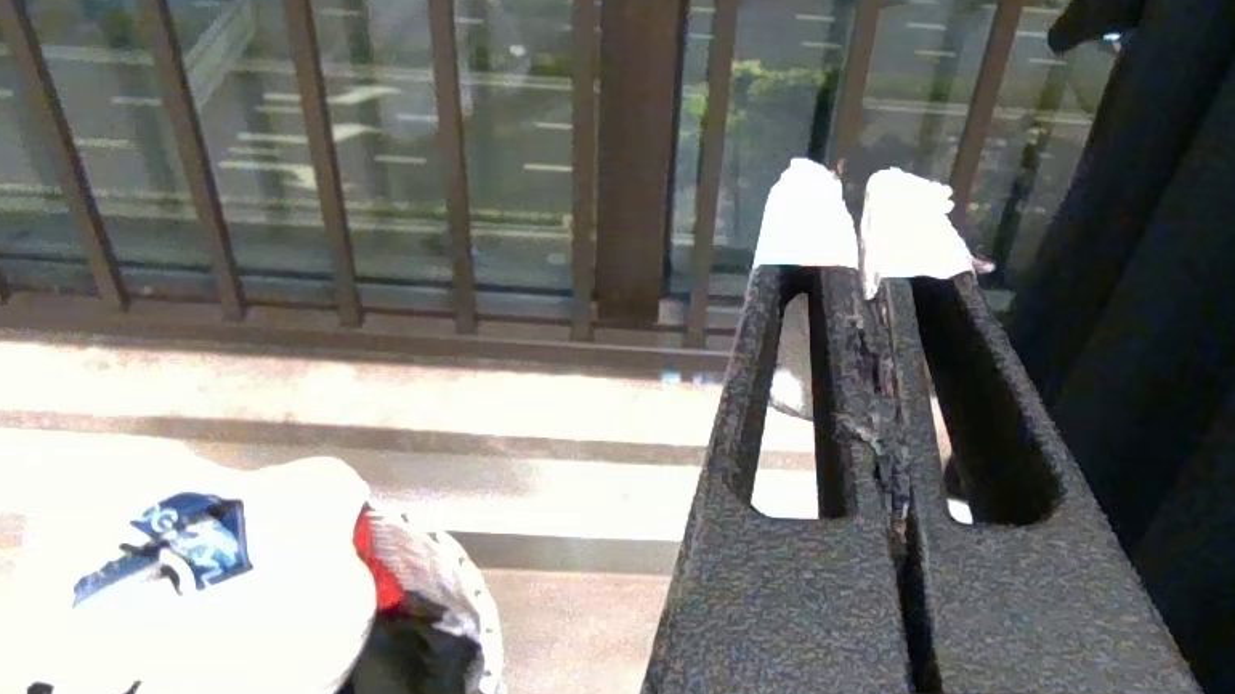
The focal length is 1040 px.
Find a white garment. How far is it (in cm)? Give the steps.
Position in the image: (214, 608)
Endpoints: (43, 624), (375, 611)
Size in the image = √((375 - 43)² + (624 - 611)²) = 332 px
Physical size ≈ 24.8 cm
Distance = focal length · physical size / size in the image = 1040 · 24.8 / 332 = 77.7 cm
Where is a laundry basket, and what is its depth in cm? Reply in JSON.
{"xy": [465, 654], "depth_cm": 79.9}
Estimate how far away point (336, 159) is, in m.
1.078
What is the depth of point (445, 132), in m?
1.054
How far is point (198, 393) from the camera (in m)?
1.137
